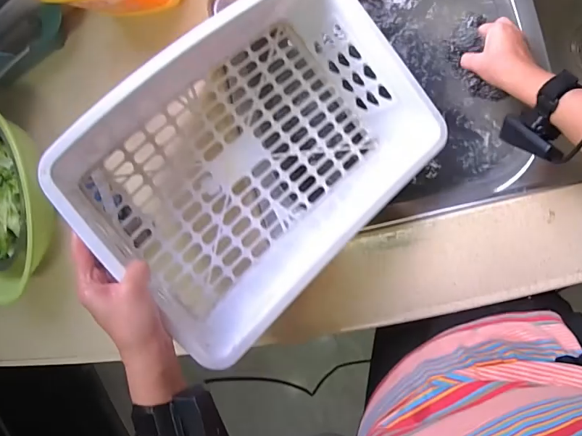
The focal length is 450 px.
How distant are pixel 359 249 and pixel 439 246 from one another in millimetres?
101

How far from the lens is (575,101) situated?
0.352 meters

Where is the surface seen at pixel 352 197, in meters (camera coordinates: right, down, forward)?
(0.081, -0.027, 0.586)

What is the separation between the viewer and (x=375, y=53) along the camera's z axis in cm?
48.0

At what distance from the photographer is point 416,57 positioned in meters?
0.598

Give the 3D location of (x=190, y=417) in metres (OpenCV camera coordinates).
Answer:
(-0.093, 0.165, 0.344)

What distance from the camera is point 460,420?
280 millimetres

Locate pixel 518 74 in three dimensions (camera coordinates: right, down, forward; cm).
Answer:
(23.5, -15.7, 41.3)

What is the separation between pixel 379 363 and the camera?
670 mm

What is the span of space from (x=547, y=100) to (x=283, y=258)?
0.351 metres

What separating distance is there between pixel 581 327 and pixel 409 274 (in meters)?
0.221

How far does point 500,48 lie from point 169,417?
50.7 centimetres

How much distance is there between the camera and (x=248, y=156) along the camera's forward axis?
1.829ft

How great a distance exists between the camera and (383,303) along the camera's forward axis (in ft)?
1.819

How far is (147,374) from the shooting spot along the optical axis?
355 mm

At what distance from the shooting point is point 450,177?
0.622 meters
